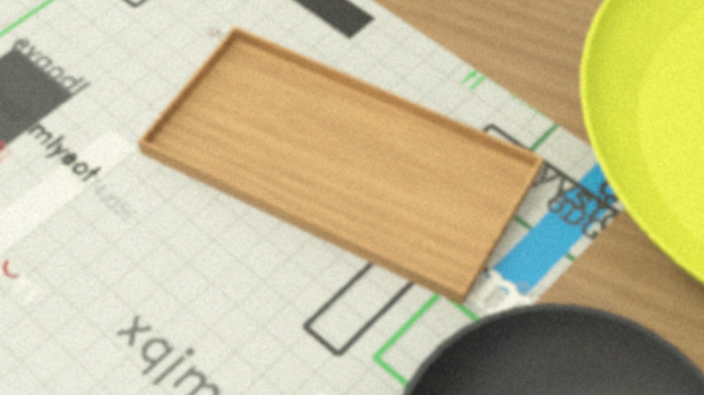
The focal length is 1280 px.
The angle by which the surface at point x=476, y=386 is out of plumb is 52 deg.
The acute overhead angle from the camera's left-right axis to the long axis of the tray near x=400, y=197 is 30 deg.
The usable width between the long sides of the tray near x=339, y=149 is 3.2 inches.
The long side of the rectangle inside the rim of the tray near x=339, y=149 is 6.8 inches.
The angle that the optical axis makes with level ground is 56 deg.
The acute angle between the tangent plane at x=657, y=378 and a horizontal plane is 49 deg.
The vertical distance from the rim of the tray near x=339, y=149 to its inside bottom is 0.3 inches.
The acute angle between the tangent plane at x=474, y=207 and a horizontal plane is 0 deg.
